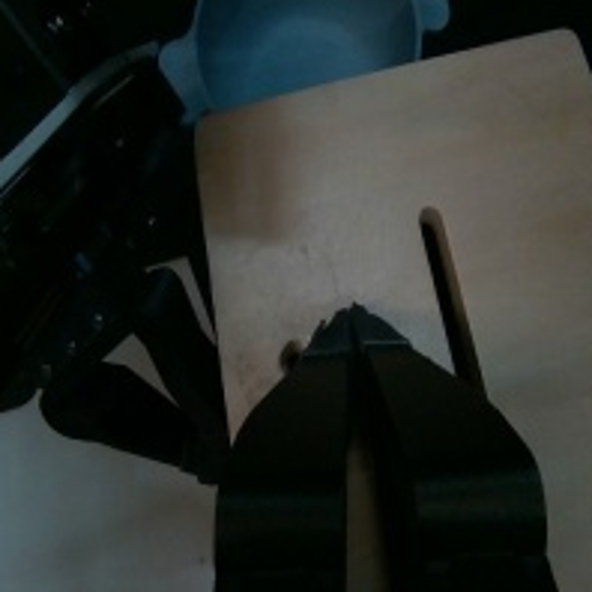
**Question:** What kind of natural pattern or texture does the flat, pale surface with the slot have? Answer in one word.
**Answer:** Woodgrain

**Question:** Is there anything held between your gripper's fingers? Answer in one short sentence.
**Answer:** No, I don't appear to be holding anything.

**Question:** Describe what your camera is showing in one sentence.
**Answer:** In a dimly lit scene, my dark gripper points at a pale wooden board with a slot in it, with a blue bowl-like container beyond it and dark equipment to the left.

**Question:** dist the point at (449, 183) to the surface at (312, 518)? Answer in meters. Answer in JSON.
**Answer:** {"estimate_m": 0.103}

